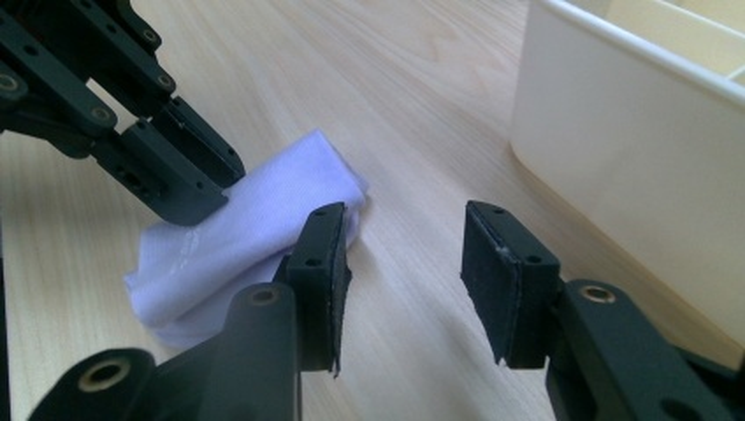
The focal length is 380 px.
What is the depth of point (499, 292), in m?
0.081
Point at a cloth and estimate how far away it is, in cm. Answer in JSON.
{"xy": [202, 260], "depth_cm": 13.4}
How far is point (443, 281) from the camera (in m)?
0.145
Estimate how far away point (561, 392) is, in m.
0.068
